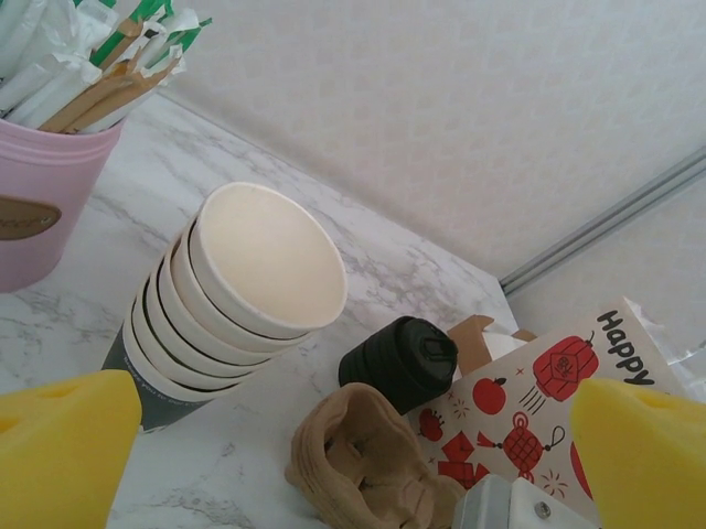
Query: Looking at the picture, are the fingertips to the right or to the left of the pink cup at column 44, row 209?
Result: right
Query: Is the paper bag at column 530, row 419 too far for the gripper's fingertips, given they can travel 90 centimetres at most? Reply YES or NO.
Result: NO
Query: If someone dragged the paper bag at column 530, row 419 to the pink cup at column 44, row 209, would that drag bring the object closer to the camera or farther from it?
Result: closer
